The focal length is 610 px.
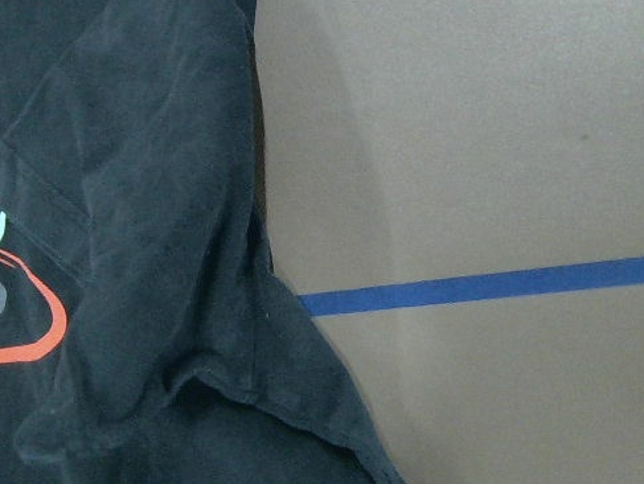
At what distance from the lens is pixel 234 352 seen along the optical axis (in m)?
0.26

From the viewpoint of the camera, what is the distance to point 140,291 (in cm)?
23.0

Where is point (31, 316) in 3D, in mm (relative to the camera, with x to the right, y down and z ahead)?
(-139, 36, 298)

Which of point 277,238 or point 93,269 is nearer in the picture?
point 93,269

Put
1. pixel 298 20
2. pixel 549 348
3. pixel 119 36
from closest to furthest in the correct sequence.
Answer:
1. pixel 549 348
2. pixel 298 20
3. pixel 119 36

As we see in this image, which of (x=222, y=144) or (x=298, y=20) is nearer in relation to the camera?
(x=222, y=144)

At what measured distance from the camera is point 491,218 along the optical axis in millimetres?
236

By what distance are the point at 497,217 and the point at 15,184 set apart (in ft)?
0.74

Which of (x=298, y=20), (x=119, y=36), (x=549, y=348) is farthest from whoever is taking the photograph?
(x=119, y=36)

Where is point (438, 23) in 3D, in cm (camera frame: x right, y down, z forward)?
(4.7, -8.8, 24.3)

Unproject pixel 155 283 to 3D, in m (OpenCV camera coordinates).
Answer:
(-0.062, 0.015, 0.230)

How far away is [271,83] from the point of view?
0.26 metres

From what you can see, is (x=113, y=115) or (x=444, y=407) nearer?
(x=444, y=407)

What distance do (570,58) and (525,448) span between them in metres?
0.15

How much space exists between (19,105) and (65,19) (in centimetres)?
4.8

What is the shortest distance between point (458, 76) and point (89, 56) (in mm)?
171

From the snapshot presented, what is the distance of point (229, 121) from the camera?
23.8 cm

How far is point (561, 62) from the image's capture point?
0.23 m

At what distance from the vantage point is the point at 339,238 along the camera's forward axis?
0.25 m

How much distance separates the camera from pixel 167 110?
256mm

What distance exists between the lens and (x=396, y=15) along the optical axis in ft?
0.81

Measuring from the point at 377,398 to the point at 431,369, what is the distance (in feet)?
0.08
